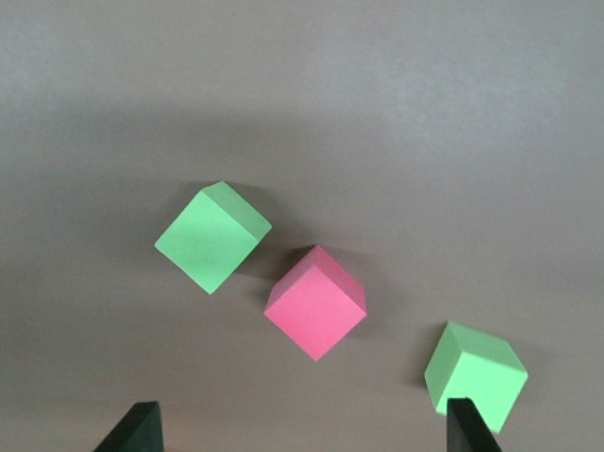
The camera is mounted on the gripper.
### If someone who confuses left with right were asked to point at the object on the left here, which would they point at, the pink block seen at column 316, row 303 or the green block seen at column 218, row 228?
the pink block

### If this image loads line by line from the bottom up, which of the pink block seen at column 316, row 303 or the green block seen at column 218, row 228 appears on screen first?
the pink block

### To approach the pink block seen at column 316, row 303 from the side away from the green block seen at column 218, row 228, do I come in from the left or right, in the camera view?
right

